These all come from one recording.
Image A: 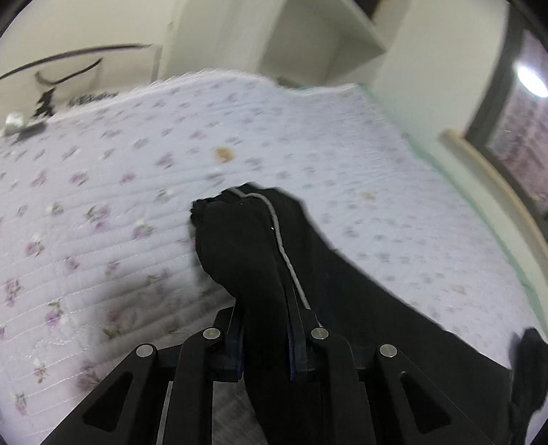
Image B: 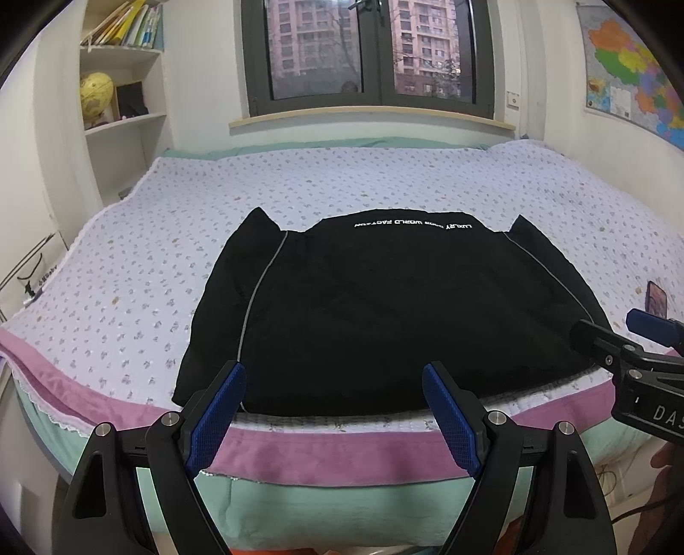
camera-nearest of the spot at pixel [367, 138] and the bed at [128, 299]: the bed at [128, 299]
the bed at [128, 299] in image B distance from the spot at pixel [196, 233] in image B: 23.9 centimetres
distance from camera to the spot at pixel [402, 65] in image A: 56.6 centimetres
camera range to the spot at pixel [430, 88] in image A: 53.6 centimetres
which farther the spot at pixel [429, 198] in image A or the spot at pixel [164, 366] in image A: the spot at pixel [429, 198] in image A
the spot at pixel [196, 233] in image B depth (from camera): 55.1 centimetres
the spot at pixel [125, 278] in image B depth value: 42.9 centimetres
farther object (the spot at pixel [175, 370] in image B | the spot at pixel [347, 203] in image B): the spot at pixel [347, 203] in image B
